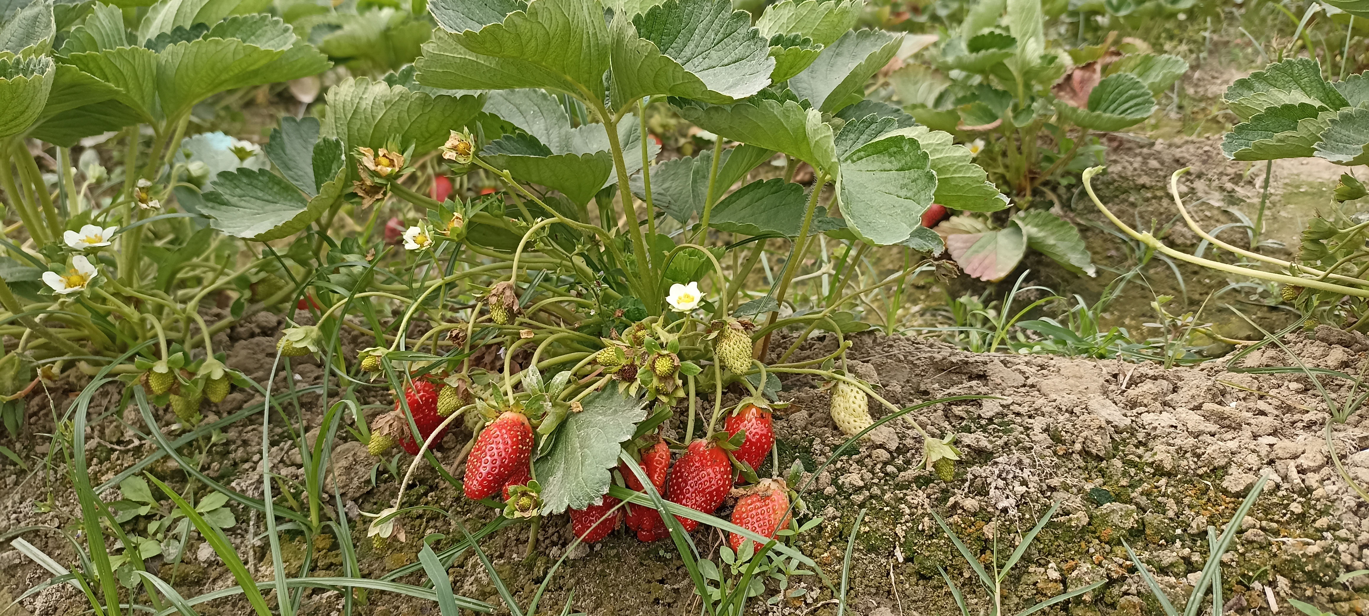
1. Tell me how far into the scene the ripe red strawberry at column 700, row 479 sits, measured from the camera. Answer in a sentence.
The picture puts the ripe red strawberry at column 700, row 479 at a depth of 45.2 centimeters.
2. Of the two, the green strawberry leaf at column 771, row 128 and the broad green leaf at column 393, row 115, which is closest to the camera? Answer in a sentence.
Weighing the green strawberry leaf at column 771, row 128 against the broad green leaf at column 393, row 115 for camera distance, the nearer is the green strawberry leaf.
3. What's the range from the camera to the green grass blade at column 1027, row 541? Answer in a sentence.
The green grass blade at column 1027, row 541 appears at a camera distance of 44.1 centimeters.
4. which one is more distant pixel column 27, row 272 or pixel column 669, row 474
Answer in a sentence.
In terms of distance to the camera, between pixel column 27, row 272 and pixel column 669, row 474 the larger belongs to pixel column 27, row 272.
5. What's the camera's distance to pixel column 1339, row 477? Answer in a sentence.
The camera is separated from pixel column 1339, row 477 by 44.6 centimeters.
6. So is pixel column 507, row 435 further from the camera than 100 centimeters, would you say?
no
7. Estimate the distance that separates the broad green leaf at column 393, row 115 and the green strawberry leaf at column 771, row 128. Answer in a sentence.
Measured point to point, the broad green leaf at column 393, row 115 and the green strawberry leaf at column 771, row 128 are 19.6 centimeters apart.
